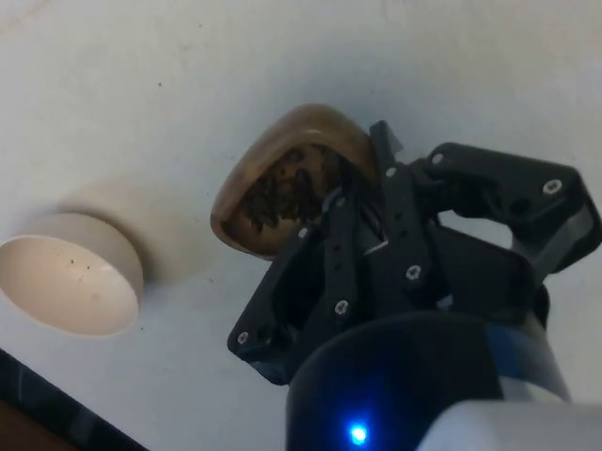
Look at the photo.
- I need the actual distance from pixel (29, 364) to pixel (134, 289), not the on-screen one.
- Roughly 29.1 cm.
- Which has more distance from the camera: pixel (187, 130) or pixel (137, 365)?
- Pixel (137, 365).
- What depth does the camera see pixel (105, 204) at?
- Roughly 45.9 cm.
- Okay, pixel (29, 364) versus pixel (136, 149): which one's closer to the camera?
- Pixel (136, 149).
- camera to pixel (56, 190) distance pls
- Roughly 45.6 cm.
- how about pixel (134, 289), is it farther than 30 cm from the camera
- Yes.
